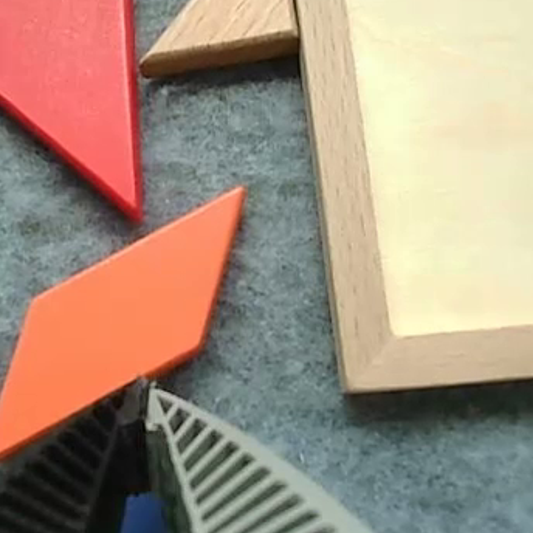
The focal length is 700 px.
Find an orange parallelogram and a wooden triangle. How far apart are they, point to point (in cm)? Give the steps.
Orange parallelogram: pixel (129, 318), depth ≈ 13.8 cm
Wooden triangle: pixel (239, 19), depth ≈ 14.9 cm
Gap in the image plane ≈ 6.7 cm
Depth gap = 14.9 − 13.8 = 1.1 cm
Total distance = √(gap in the image plane² + depth gap²) = √(6.7² + 1.1²) = 6.8 cm
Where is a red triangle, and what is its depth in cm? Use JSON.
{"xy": [36, 24], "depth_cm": 15.3}
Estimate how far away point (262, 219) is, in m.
0.148
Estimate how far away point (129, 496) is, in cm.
12.2
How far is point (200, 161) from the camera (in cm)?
15.2
